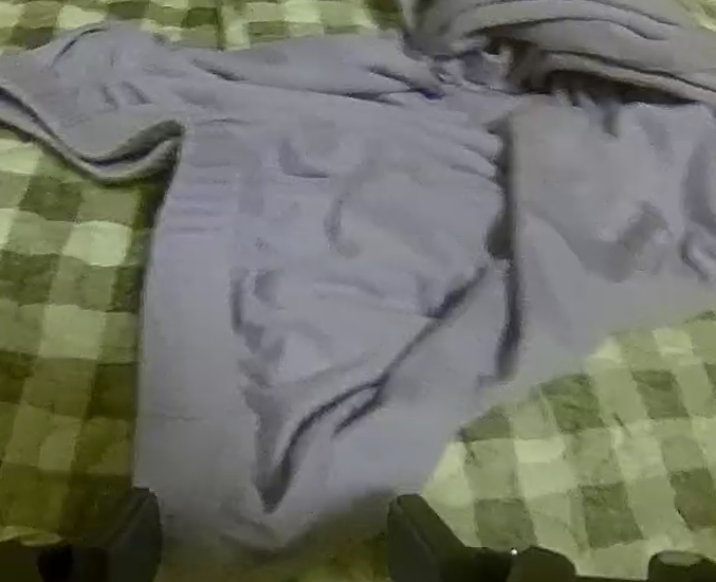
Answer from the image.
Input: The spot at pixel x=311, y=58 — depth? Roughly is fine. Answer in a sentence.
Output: Looking through the camera, the spot at pixel x=311, y=58 is about 25 centimeters away.
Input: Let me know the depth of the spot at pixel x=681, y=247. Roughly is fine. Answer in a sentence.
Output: Looking through the camera, the spot at pixel x=681, y=247 is about 24 centimeters away.
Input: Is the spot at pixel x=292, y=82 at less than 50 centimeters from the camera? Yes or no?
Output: yes
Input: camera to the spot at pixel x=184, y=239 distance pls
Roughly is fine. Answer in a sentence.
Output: The distance from the camera to the spot at pixel x=184, y=239 comes out to 20 centimeters.
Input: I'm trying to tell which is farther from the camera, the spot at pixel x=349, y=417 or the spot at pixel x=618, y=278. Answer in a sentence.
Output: Seen from the camera, of the spot at pixel x=349, y=417 and the spot at pixel x=618, y=278 the further one is the spot at pixel x=618, y=278.
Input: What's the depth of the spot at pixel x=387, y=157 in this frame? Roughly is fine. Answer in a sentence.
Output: Relative to the camera, the spot at pixel x=387, y=157 sits at a depth of 23 centimeters.
